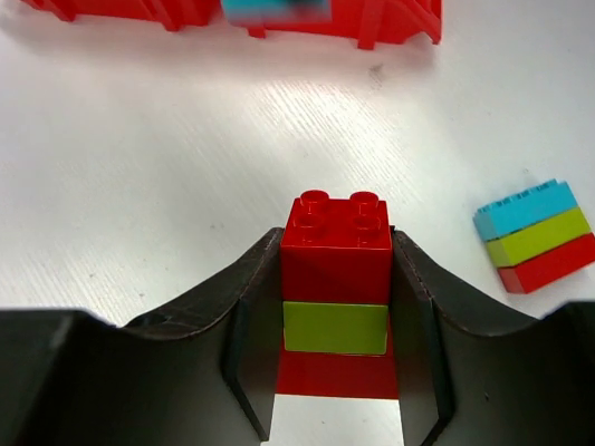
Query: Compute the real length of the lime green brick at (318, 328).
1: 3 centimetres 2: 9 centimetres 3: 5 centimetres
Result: 1
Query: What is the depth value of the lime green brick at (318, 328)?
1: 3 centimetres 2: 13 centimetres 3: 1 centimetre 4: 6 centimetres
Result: 2
